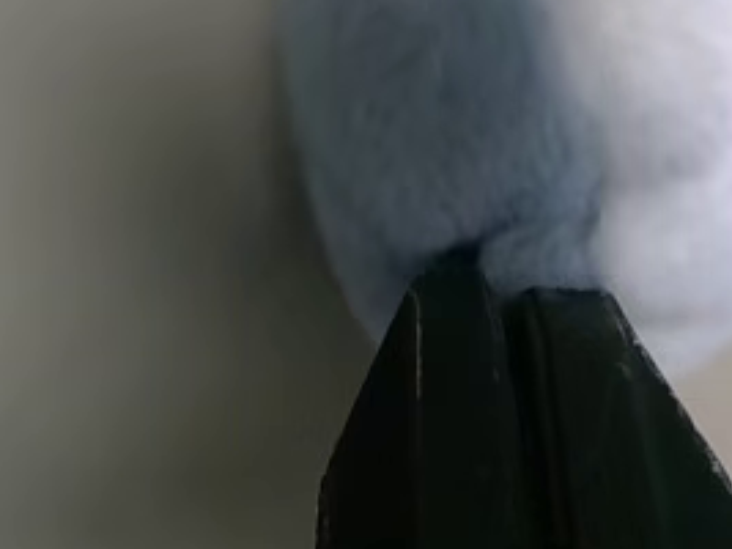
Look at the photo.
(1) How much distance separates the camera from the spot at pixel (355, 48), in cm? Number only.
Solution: 12.6
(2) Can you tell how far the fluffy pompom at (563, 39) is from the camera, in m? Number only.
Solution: 0.122
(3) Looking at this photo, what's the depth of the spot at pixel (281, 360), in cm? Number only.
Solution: 14.4
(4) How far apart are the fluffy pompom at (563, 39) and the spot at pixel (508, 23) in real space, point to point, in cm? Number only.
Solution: 0.7
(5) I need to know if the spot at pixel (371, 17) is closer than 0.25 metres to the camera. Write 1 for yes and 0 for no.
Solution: 1
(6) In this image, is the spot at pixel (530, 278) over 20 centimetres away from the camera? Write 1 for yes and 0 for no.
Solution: 0
